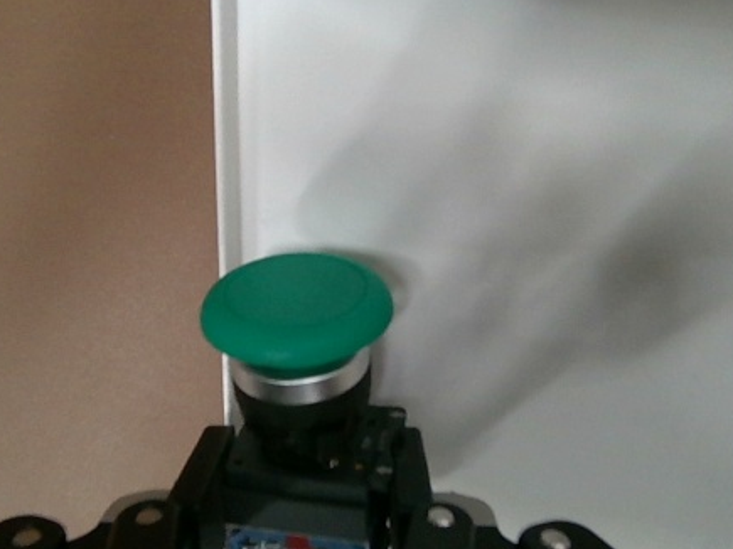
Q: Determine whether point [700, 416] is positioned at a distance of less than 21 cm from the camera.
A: yes
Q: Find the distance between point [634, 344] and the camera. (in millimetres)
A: roughly 158 mm
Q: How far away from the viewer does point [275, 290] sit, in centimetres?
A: roughly 13.2 cm
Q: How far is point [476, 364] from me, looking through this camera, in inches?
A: roughly 6.7 in
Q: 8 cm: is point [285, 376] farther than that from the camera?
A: yes
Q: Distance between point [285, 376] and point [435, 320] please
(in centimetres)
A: roughly 5.6 cm
